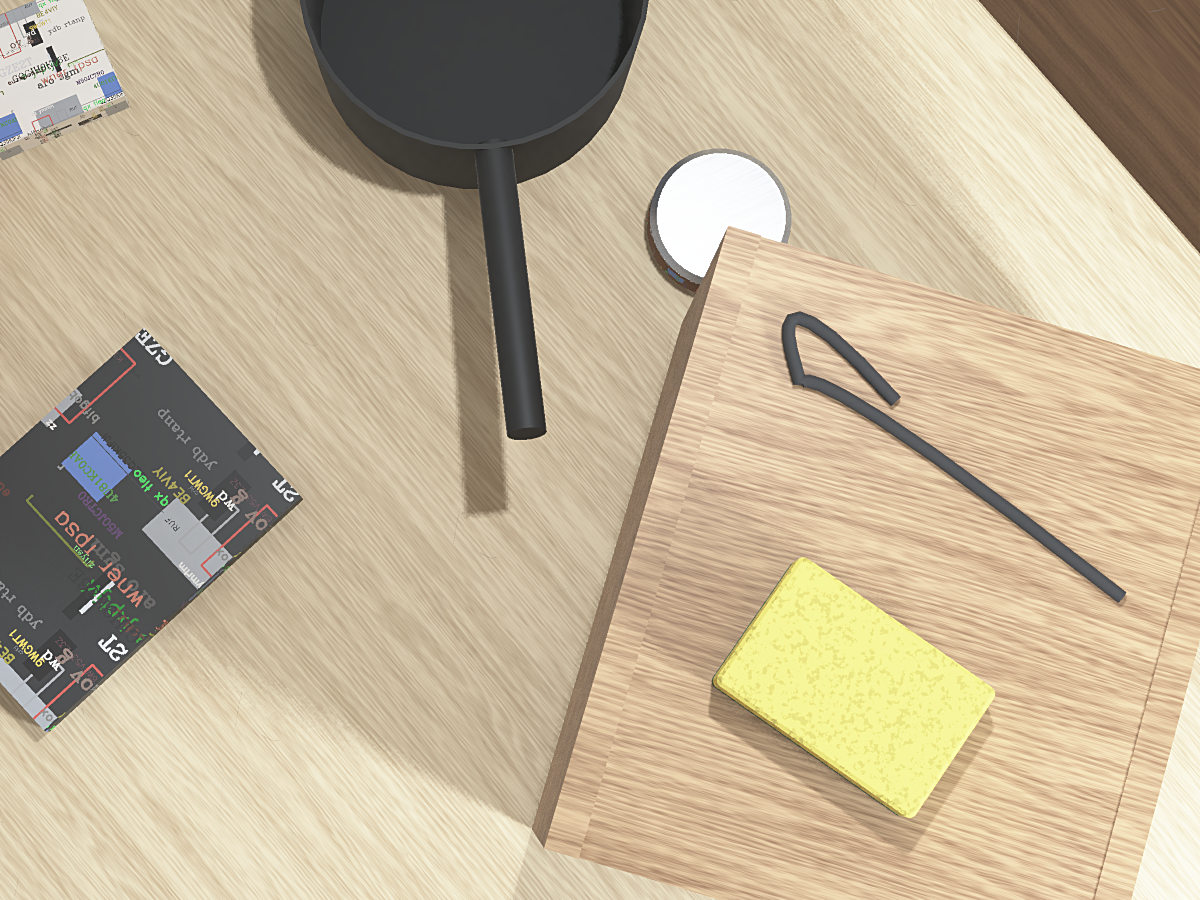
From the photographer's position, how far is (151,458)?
1479 mm

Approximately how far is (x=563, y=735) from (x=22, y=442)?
1.197ft

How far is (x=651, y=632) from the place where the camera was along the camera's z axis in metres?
1.212

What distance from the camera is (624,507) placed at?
59.34 inches

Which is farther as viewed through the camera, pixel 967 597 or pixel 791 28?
pixel 791 28

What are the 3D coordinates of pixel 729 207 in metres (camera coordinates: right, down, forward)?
(0.077, -0.145, 1.496)

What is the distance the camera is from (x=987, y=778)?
47.69 inches

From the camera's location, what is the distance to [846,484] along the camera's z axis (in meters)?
1.225

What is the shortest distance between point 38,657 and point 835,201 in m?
0.549

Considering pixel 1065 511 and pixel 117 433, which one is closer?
pixel 1065 511

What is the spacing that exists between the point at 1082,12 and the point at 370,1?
3.399 ft

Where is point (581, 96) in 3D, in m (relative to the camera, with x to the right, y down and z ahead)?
(-0.011, -0.216, 1.531)

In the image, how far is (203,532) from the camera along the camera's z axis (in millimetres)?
1476

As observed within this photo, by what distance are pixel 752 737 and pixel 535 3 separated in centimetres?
53.9

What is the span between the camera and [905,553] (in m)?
1.222

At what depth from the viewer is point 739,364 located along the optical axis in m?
1.229

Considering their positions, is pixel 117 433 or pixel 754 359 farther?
pixel 117 433
